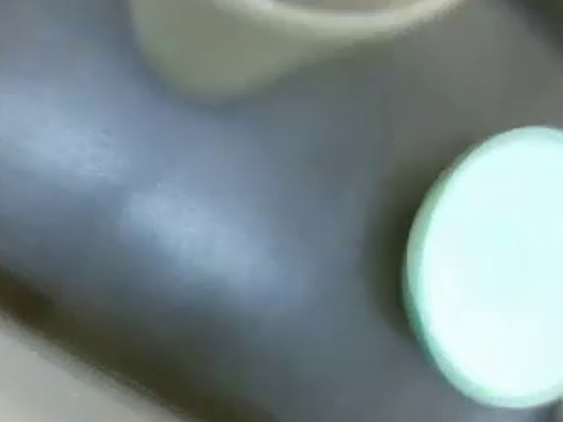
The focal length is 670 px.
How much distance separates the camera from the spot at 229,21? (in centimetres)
About 15.4 centimetres.
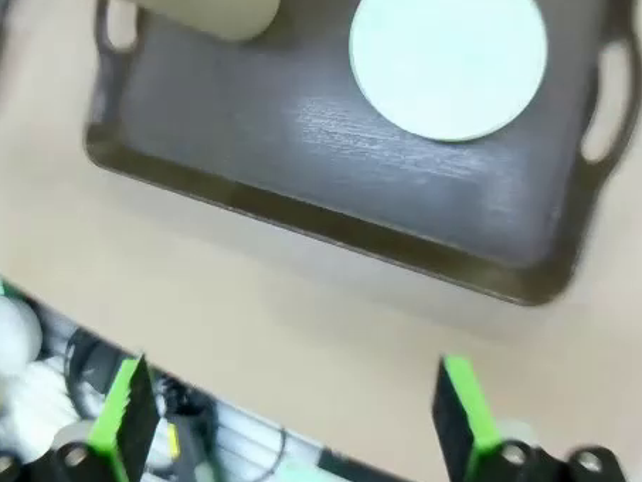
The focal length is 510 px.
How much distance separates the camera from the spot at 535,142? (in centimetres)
About 31.9 centimetres.
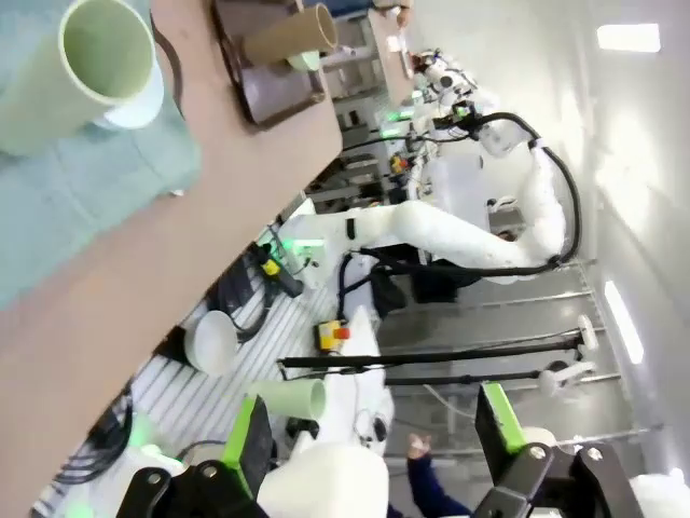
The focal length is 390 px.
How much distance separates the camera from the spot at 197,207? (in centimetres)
About 51.9 centimetres.
